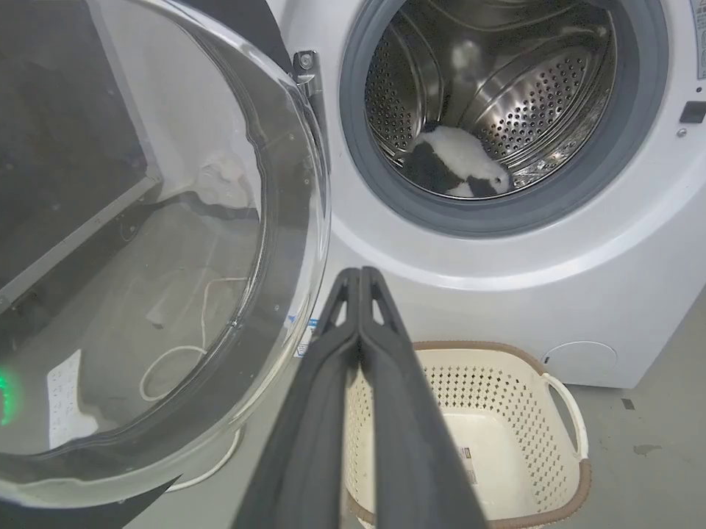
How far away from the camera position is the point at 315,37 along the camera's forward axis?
376mm

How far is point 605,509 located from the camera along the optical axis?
0.485 m

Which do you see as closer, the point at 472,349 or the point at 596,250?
the point at 596,250

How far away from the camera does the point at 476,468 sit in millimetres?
534

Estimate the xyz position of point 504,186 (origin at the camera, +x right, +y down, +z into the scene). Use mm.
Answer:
(267, -138, 622)

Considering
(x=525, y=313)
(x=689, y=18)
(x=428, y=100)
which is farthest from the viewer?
(x=428, y=100)

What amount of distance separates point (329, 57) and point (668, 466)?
0.749 m

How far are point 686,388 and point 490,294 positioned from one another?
0.448m

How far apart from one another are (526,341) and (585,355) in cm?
10.0

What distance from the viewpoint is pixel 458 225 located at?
0.481 metres

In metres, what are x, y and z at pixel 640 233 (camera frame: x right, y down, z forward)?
(0.352, -0.038, 0.419)

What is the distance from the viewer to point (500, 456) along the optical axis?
1.796 ft

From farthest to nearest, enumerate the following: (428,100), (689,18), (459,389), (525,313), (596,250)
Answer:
1. (428,100)
2. (459,389)
3. (525,313)
4. (596,250)
5. (689,18)

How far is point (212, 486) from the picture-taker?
0.562 metres

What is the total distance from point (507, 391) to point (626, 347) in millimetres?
195

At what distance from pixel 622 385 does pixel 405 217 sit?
1.574 feet

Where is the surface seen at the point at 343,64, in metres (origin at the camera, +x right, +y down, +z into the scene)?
(-0.010, -0.219, 0.386)

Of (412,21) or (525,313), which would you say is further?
(412,21)

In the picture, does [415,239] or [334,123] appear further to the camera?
[415,239]

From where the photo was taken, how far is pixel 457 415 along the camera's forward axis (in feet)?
1.973

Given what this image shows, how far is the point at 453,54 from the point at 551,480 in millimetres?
731

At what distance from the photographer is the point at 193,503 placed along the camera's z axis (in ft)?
1.785

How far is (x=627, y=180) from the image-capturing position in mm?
399
